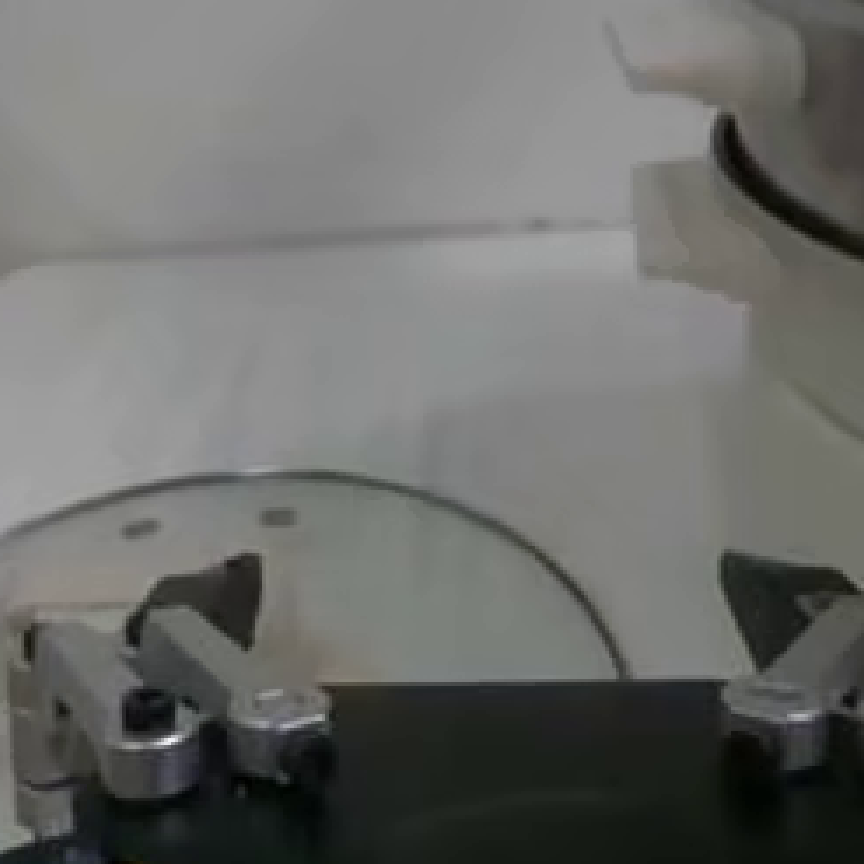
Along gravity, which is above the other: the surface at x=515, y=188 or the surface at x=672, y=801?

surface at x=672, y=801

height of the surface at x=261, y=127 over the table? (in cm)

7.4

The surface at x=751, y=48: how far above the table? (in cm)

19.5

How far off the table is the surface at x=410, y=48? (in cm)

11.4

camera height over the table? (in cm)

27.6

